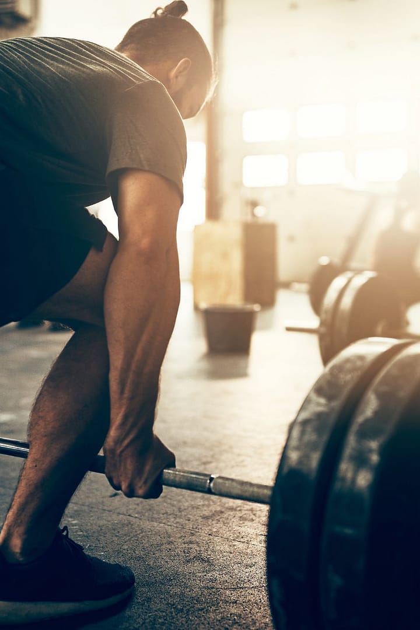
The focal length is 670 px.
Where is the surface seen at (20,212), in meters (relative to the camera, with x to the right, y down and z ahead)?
(-0.25, -0.13, 0.87)

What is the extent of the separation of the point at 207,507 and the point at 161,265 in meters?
0.60

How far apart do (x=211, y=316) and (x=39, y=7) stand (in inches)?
211

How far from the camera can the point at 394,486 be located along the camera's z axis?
23.3 inches

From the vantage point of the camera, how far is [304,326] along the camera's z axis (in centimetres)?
307

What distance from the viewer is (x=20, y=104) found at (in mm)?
901

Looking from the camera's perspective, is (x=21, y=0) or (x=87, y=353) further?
(x=21, y=0)

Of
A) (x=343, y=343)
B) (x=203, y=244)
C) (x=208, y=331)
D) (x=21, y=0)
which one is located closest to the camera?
(x=343, y=343)

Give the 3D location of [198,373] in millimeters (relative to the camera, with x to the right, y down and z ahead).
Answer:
(-48, 243, 2816)

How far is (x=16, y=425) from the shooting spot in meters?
1.92

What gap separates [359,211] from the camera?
9.36 metres

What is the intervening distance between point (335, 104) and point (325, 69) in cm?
49

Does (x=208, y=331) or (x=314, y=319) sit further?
(x=314, y=319)

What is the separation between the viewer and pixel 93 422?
3.22 feet

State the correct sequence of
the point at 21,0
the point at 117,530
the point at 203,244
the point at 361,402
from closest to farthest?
1. the point at 361,402
2. the point at 117,530
3. the point at 203,244
4. the point at 21,0

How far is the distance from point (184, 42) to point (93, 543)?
875 mm

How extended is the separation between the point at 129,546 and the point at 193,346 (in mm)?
2492

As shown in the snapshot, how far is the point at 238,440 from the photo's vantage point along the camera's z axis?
1784 millimetres

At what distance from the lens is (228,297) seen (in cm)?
582

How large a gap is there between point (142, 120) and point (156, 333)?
0.29m

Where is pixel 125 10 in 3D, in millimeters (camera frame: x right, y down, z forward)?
(-902, -3255, 7195)

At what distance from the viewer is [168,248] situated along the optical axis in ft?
3.09

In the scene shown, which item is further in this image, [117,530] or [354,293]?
[354,293]
